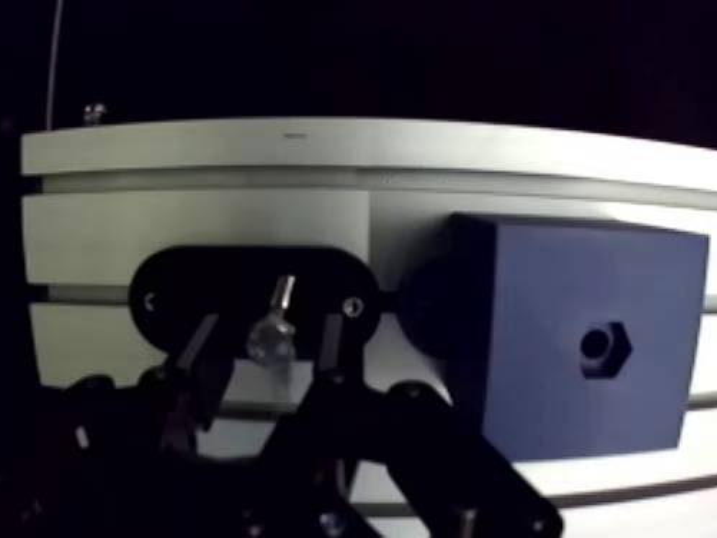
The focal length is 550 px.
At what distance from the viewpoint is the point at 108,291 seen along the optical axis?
229 mm

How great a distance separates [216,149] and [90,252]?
7.3cm

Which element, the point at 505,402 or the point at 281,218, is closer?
the point at 505,402

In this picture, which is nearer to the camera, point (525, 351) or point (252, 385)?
point (525, 351)

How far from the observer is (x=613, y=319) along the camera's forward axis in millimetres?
153

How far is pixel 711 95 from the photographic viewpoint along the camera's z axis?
0.211 meters

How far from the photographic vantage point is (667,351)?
155 mm

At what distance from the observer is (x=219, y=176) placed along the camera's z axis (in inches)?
8.77

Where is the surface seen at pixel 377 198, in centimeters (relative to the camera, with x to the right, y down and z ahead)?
(0.7, -2.8, 21.9)

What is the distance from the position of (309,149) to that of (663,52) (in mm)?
167

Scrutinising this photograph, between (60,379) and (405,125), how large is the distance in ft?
0.640

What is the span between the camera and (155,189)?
22.0cm

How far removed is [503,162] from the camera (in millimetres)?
215

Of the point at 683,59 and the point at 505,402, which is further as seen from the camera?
the point at 683,59

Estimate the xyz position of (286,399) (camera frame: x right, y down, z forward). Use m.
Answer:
(-0.031, 0.056, 0.229)

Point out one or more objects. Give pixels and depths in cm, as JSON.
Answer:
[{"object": "blue block", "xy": [571, 336], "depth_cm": 15.4}]

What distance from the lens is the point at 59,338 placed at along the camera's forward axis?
22.7cm

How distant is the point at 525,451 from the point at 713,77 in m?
0.196
